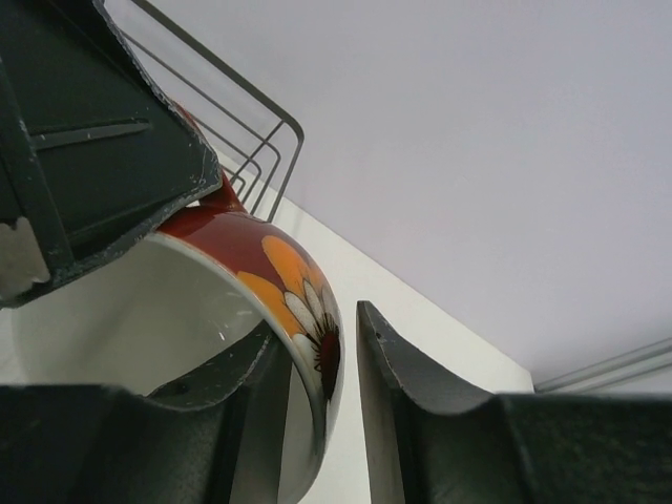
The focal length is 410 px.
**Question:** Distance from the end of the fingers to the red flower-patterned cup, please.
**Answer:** 5.3 cm

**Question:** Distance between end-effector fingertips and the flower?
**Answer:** 3.1 cm

